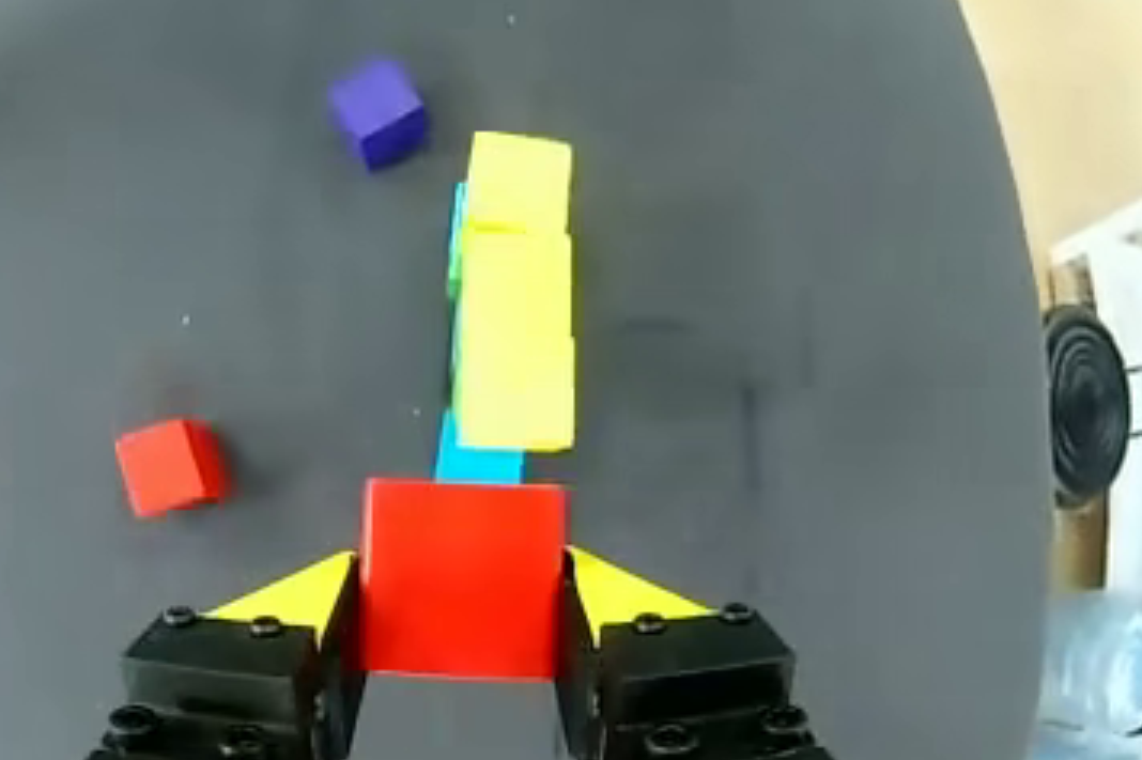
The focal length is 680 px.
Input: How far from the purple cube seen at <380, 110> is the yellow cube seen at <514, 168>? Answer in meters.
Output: Around 0.09 m, point to point.
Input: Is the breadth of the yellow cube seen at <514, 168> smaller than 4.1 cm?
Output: yep
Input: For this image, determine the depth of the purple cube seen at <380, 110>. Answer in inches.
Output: Estimated at 10 in.
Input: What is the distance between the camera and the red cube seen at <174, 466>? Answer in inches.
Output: I'd say 9 in.
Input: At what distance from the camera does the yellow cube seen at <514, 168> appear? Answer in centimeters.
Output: It's about 20 cm away.
